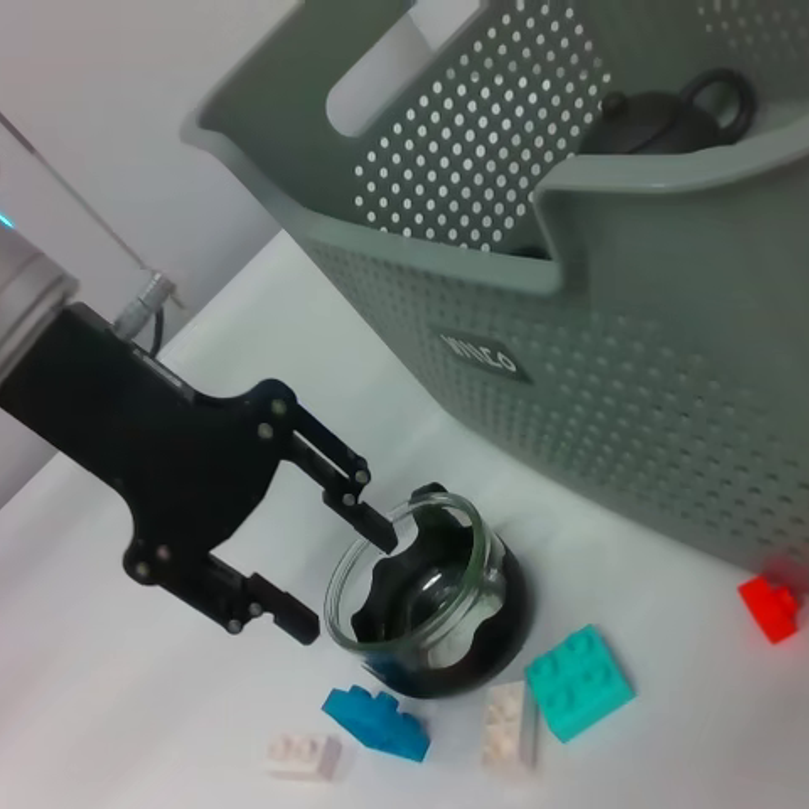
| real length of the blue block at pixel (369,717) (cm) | 4.1 |
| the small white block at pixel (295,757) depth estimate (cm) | 43.0 |
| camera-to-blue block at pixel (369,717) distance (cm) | 39.2 |
